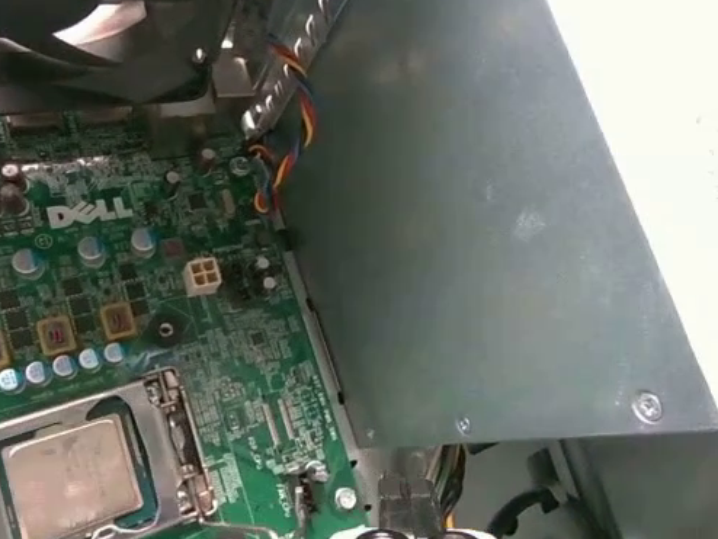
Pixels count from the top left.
Give me the range from the camera to the spot at (x=662, y=189). Report lengths in centimetres. No need to be exact.
Answer: The estimated depth of the spot at (x=662, y=189) from the camera is 10 centimeters.
Work out how far the spot at (x=55, y=208) is from the camera's viewpoint. Report lengths in centimetres. No need to be exact.
Answer: The depth of the spot at (x=55, y=208) is 20 centimeters.
Estimate how far the spot at (x=55, y=208) lies from the spot at (x=662, y=189) in the physical scene. Report lengths in centimetres. No need to be exact.
Answer: The distance from the spot at (x=662, y=189) to the spot at (x=55, y=208) is 18 centimeters.
What's the camera's distance to the spot at (x=659, y=509) (centimetres)? No need to be exact.
Answer: Looking through the camera, the spot at (x=659, y=509) is about 22 centimeters away.
Quick one: depth of the spot at (x=346, y=329) (centimetres)? No need to be exact.
Answer: The scene depth at the spot at (x=346, y=329) is 21 centimeters.
How far is the spot at (x=13, y=238) from me, looking through this camera (centimetres)? No need to be exact.
Answer: The camera sees the spot at (x=13, y=238) at a depth of 19 centimeters.
How far is the spot at (x=698, y=270) from me, looking through this camera (centimetres)? No need to be exact.
Answer: Looking through the camera, the spot at (x=698, y=270) is about 10 centimeters away.
How far is the spot at (x=153, y=523) from where the picture was taken (centimetres)? No need to be exact.
Answer: The depth of the spot at (x=153, y=523) is 18 centimeters.
